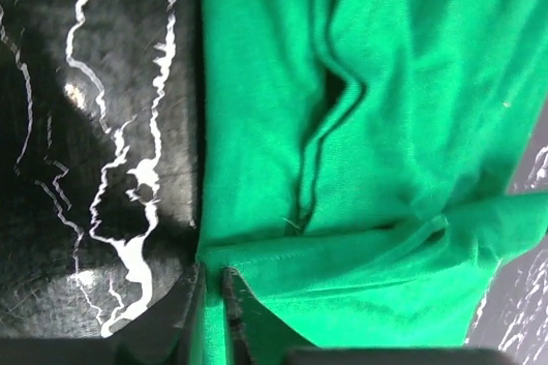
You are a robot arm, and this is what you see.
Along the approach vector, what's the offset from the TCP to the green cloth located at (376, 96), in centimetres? 5.5 centimetres
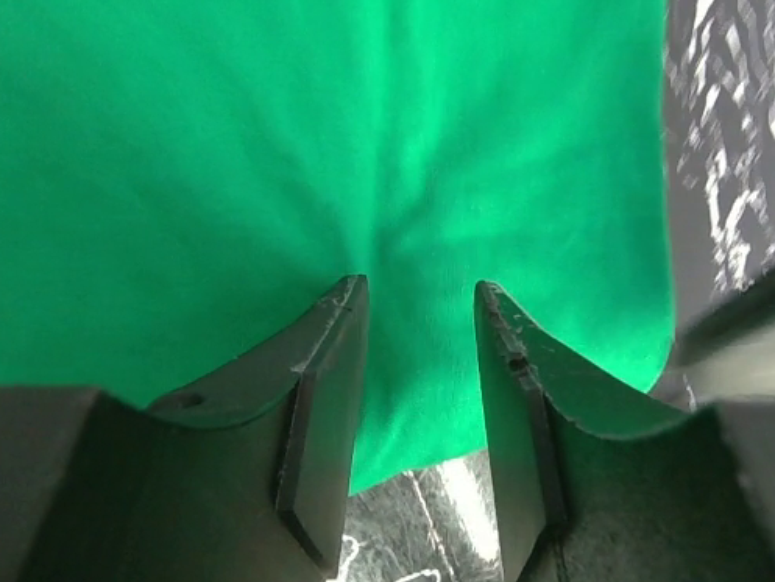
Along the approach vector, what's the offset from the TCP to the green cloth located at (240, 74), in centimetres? 3.4 centimetres
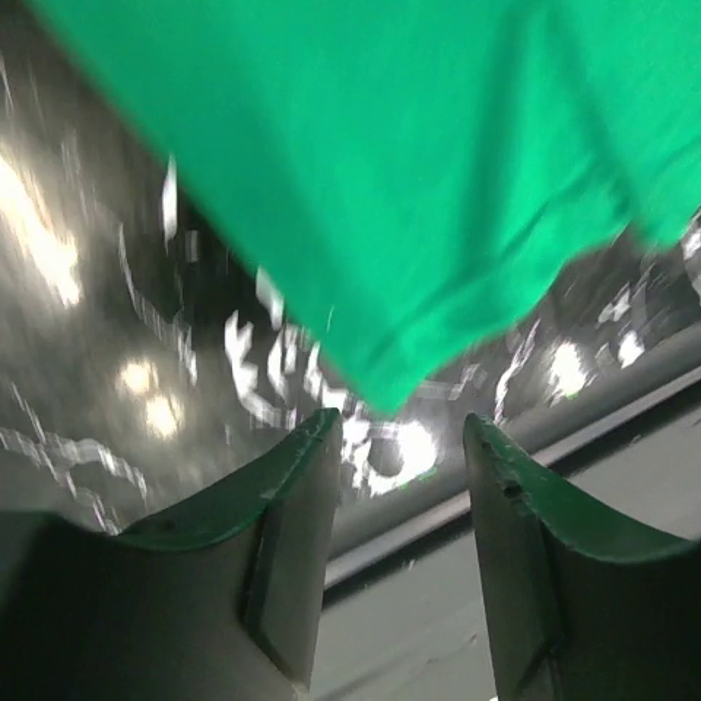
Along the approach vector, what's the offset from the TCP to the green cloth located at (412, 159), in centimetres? 6.2 centimetres
